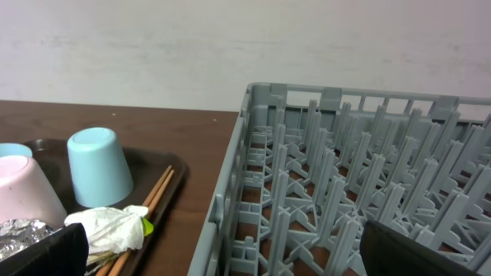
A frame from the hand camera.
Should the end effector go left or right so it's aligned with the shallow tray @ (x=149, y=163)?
left
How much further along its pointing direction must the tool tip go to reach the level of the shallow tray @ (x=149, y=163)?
about 11.9 inches
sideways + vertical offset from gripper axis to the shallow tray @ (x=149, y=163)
left: 4.8 inches and down: 5.0 inches
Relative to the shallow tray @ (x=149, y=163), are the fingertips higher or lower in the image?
lower
